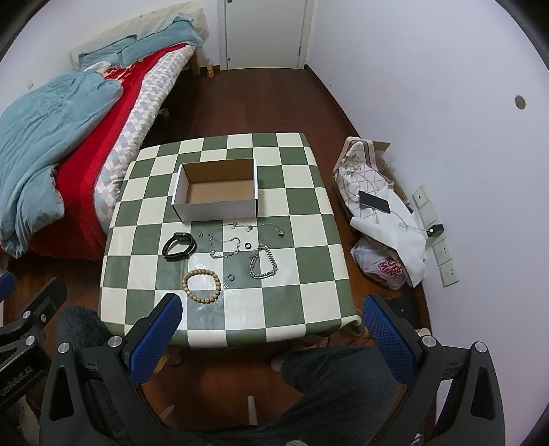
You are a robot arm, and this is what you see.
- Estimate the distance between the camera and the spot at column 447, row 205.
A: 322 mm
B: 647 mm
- B
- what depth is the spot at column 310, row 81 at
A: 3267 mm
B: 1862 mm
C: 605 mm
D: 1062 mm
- B
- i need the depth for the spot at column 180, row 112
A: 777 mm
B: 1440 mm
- B
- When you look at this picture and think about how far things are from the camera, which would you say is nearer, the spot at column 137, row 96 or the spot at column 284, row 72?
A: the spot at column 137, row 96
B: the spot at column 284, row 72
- A
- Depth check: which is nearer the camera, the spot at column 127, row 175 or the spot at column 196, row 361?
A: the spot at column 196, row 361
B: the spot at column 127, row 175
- B
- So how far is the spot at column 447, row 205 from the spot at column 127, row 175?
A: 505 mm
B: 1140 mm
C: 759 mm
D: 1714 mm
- B
